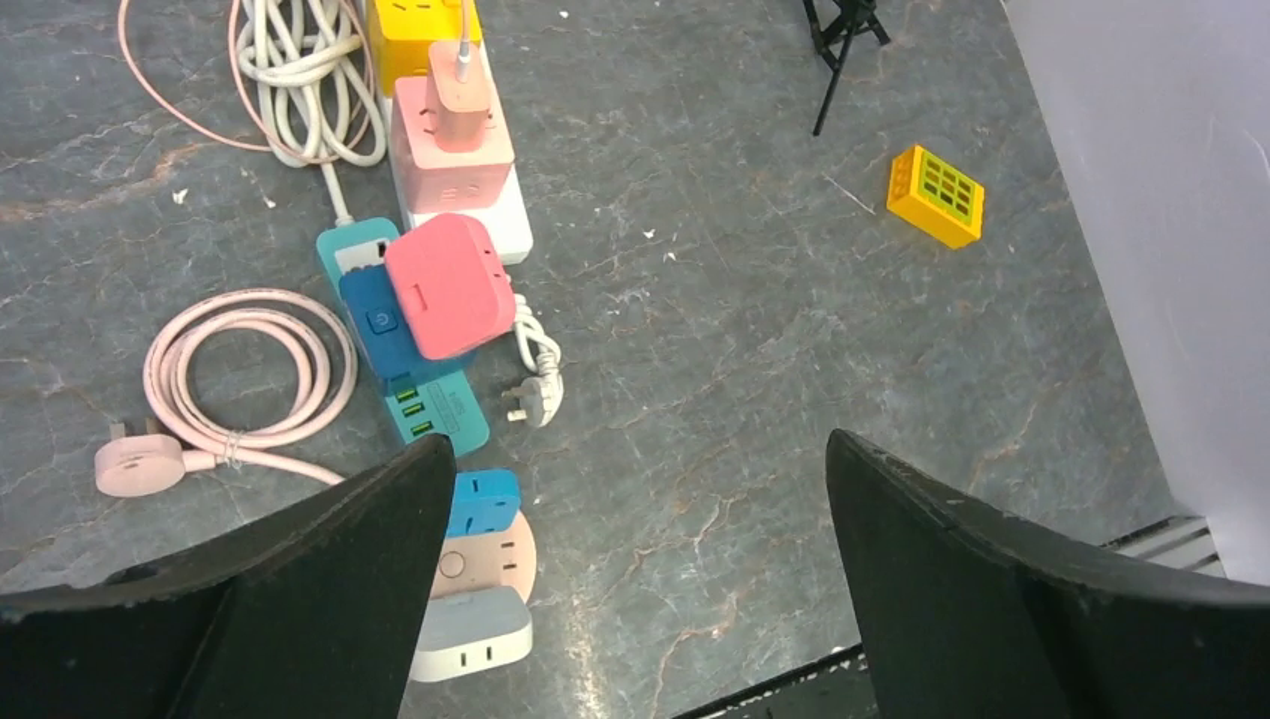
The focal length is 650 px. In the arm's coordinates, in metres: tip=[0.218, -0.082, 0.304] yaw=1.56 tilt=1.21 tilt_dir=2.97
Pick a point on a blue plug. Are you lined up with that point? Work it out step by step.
Blue plug: pixel (482, 502)
Spot straight below the gripper: (475, 510)
Gap right in the image ≈ 0.003 m
Gap up in the image ≈ 0.004 m
Image right, in the arm's axes = (cos(yaw), sin(yaw)) = (cos(1.56), sin(1.56)) = (0.011, 1.000)
Image up, in the arm's axes = (-sin(yaw), cos(yaw)) = (-1.000, 0.011)
Move = gap right * image right + gap up * image up = 0.003 * (0.011, 1.000) + 0.004 * (-1.000, 0.011) = (-0.004, 0.003) m
Target = tip + move = (0.218, -0.082) + (-0.004, 0.003) = (0.214, -0.079) m
Distance to move = sqrt((-0.004)^2 + 0.003^2) = 0.005 m
Lined up (within 0.02 m)? 0.005 < 0.02, so yes
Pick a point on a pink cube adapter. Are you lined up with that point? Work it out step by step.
Pink cube adapter: pixel (450, 158)
Spot straight below the gripper: (475, 510)
Gap right in the image ≈ -0.032 m
Gap up in the image ≈ 0.196 m
Image right, in the arm's axes = (cos(yaw), sin(yaw)) = (cos(1.56), sin(1.56)) = (0.011, 1.000)
Image up, in the arm's axes = (-sin(yaw), cos(yaw)) = (-1.000, 0.011)
Move = gap right * image right + gap up * image up = -0.032 * (0.011, 1.000) + 0.196 * (-1.000, 0.011) = (-0.196, -0.030) m
Target = tip + move = (0.218, -0.082) + (-0.196, -0.030) = (0.022, -0.112) m
Distance to move = sqrt((-0.196)^2 + (-0.030)^2) = 0.198 m
Lined up (within 0.02 m)? 0.198 >= 0.02, so no
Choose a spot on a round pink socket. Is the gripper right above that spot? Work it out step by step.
Round pink socket: pixel (485, 563)
Spot straight below the gripper: (475, 510)
Gap right in the image ≈ 0.016 m
Gap up in the image ≈ -0.027 m
Image right, in the arm's axes = (cos(yaw), sin(yaw)) = (cos(1.56), sin(1.56)) = (0.011, 1.000)
Image up, in the arm's axes = (-sin(yaw), cos(yaw)) = (-1.000, 0.011)
Move = gap right * image right + gap up * image up = 0.016 * (0.011, 1.000) + (-0.027) * (-1.000, 0.011) = (0.027, 0.016) m
Target = tip + move = (0.218, -0.082) + (0.027, 0.016) = (0.245, -0.066) m
Distance to move = sqrt(0.027^2 + 0.016^2) = 0.031 m
Lined up (within 0.02 m)? 0.031 >= 0.02, so no
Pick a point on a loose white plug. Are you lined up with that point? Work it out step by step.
Loose white plug: pixel (532, 397)
Spot straight below the gripper: (475, 510)
Gap right in the image ≈ 0.041 m
Gap up in the image ≈ 0.078 m
Image right, in the arm's axes = (cos(yaw), sin(yaw)) = (cos(1.56), sin(1.56)) = (0.011, 1.000)
Image up, in the arm's axes = (-sin(yaw), cos(yaw)) = (-1.000, 0.011)
Move = gap right * image right + gap up * image up = 0.041 * (0.011, 1.000) + 0.078 * (-1.000, 0.011) = (-0.078, 0.042) m
Target = tip + move = (0.218, -0.082) + (-0.078, 0.042) = (0.140, -0.040) m
Distance to move = sqrt((-0.078)^2 + 0.042^2) = 0.089 m
Lined up (within 0.02 m)? 0.089 >= 0.02, so no
